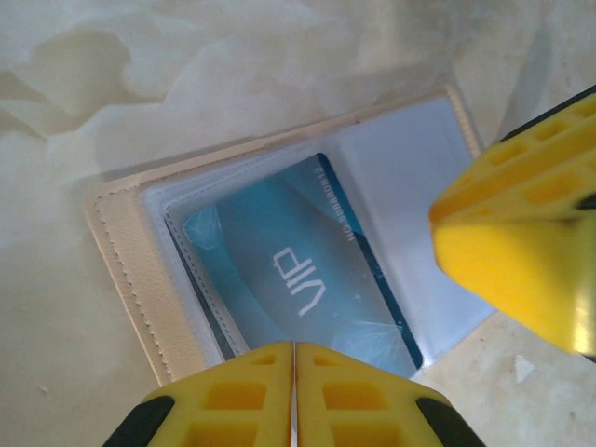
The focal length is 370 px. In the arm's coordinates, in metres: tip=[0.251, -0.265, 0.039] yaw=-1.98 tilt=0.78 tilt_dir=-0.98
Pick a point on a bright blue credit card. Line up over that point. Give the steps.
Bright blue credit card: pixel (298, 270)
Where the gripper would land: (255, 346)
Gap right in the image ≈ 0.008 m
Gap up in the image ≈ 0.024 m
Image right, in the arm's axes = (cos(yaw), sin(yaw)) = (cos(-1.98), sin(-1.98)) = (-0.398, -0.917)
Image up, in the arm's axes = (-sin(yaw), cos(yaw)) = (0.917, -0.398)
Move = gap right × image right + gap up × image up = 0.008 × (-0.398, -0.917) + 0.024 × (0.917, -0.398) = (0.019, -0.017) m
New position = tip + move = (0.251, -0.265) + (0.019, -0.017) = (0.270, -0.282) m
Distance to move = √(0.019² + (-0.017)²) = 0.025 m
Lined up before moving (within 0.02 m)? 0.025 ≥ 0.02, so no
